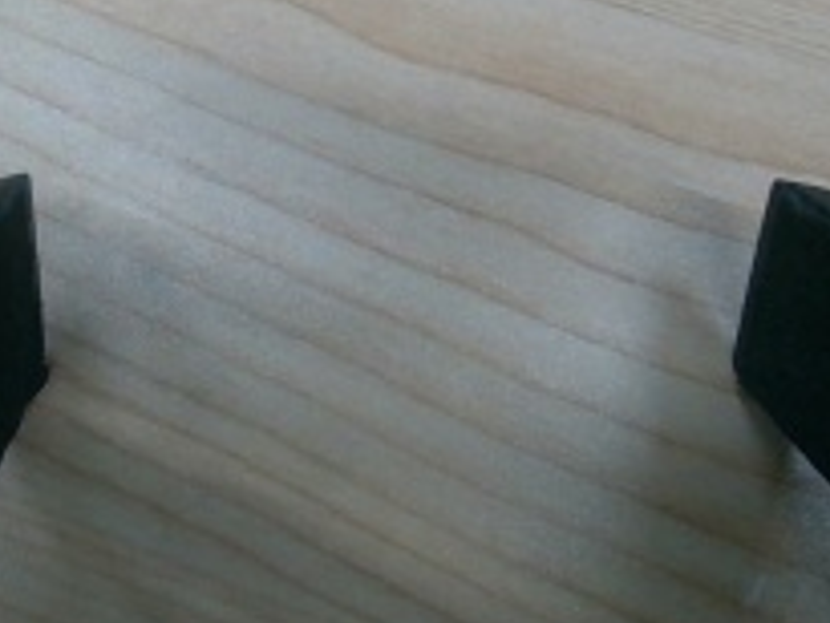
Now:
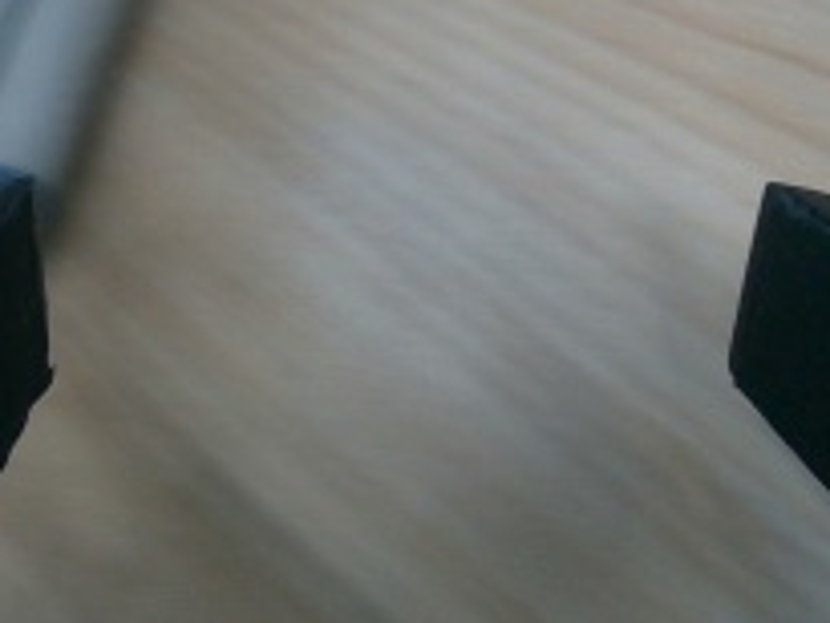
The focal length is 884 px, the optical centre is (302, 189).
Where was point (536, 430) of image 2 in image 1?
out of view
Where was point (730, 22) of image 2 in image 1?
out of view
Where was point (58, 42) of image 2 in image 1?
out of view
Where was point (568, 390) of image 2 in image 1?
out of view
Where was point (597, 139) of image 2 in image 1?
out of view
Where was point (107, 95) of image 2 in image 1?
out of view
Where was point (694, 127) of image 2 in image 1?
out of view
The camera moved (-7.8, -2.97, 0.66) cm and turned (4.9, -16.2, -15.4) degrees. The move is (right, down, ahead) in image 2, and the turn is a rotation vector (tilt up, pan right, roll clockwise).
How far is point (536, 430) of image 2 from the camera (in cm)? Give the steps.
Match in image 1: out of view, so can't triangulate
Depth ≈ 11.8 cm
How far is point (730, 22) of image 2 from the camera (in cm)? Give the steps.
Match in image 1: out of view, so can't triangulate
Depth ≈ 15.3 cm
